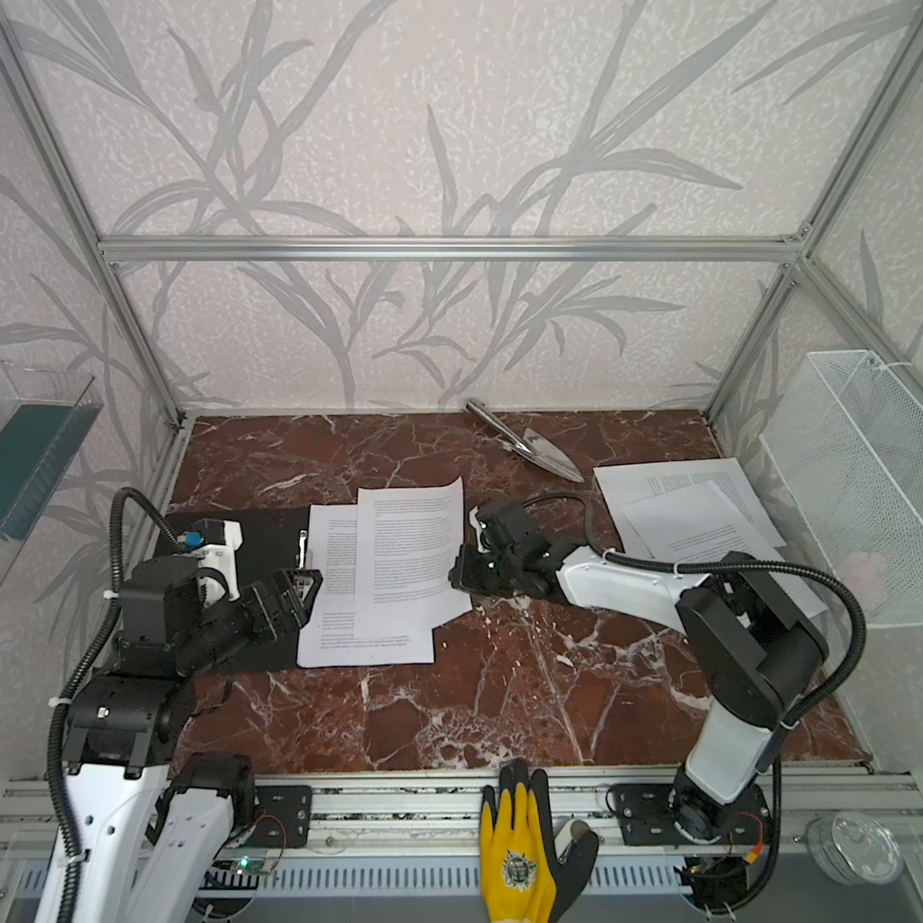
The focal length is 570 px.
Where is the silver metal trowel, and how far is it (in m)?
(528, 443), 1.177 m
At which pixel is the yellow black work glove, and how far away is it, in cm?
(524, 877), 69.5 cm
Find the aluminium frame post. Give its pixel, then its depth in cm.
(159, 381), 117.4 cm
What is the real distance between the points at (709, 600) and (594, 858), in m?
0.422
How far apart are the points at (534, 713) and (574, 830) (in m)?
0.159
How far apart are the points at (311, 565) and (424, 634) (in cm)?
22.9
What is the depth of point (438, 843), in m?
0.745
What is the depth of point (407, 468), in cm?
114.8
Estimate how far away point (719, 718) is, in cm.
56.8
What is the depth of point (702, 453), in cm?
117.5
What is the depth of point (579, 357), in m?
1.180
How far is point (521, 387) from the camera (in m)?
1.236
